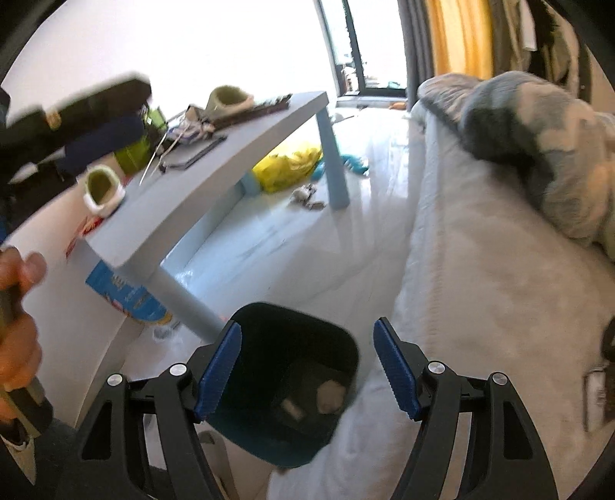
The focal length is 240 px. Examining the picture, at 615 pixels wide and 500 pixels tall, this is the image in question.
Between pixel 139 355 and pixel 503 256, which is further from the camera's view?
pixel 139 355

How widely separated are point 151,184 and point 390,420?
55.0 cm

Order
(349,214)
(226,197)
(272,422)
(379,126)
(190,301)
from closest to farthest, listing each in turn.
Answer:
(190,301) < (272,422) < (349,214) < (226,197) < (379,126)

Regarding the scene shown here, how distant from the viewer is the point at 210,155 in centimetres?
40.1

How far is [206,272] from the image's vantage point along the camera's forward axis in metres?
0.86

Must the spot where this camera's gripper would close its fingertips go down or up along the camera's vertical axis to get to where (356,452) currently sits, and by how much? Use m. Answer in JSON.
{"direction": "down", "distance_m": 0.115}

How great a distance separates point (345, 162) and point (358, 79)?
1.33 meters

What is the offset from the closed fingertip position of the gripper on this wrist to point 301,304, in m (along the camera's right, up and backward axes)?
(-0.015, -0.095, -0.552)

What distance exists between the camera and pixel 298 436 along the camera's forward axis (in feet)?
1.39

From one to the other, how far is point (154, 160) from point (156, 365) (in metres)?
0.66

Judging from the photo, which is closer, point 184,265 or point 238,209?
point 184,265

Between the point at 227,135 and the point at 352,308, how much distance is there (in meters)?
0.55

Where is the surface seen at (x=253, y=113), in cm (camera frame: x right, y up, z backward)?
(-13.2, 36.7, -50.1)

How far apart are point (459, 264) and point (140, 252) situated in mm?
370

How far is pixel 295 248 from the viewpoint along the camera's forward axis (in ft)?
2.72

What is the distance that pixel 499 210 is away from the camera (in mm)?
178

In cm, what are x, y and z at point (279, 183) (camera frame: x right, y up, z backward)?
(-12.6, 35.8, -106.1)

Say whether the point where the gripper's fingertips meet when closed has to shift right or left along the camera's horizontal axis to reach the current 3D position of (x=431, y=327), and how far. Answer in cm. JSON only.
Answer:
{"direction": "right", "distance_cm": 8.9}

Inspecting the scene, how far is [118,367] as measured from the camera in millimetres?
641

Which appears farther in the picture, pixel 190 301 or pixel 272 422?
pixel 272 422

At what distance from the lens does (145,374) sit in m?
0.61

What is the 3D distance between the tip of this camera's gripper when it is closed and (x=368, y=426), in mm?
110

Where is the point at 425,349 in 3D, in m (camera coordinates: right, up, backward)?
(0.082, -0.062, -0.139)

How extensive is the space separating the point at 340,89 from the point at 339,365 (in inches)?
88.68

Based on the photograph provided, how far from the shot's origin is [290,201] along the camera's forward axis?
1005mm

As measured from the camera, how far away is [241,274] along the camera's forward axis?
812 mm

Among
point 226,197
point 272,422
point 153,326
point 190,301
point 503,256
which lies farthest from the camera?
point 226,197
